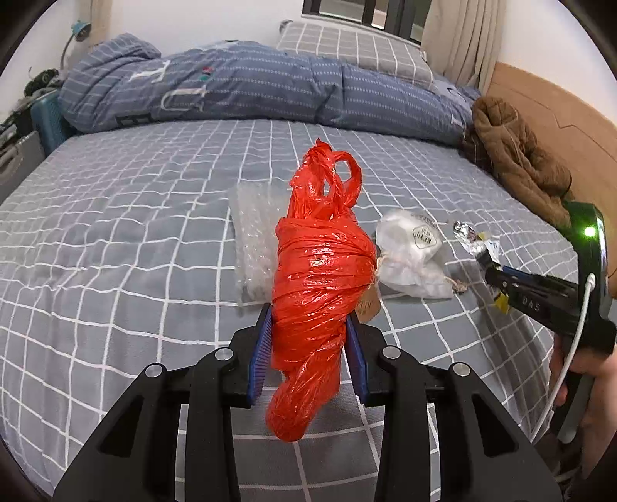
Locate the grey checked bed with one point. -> (116,232)
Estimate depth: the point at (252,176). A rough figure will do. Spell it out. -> Three hundred forty-nine millimetres
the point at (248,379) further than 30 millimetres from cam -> Yes
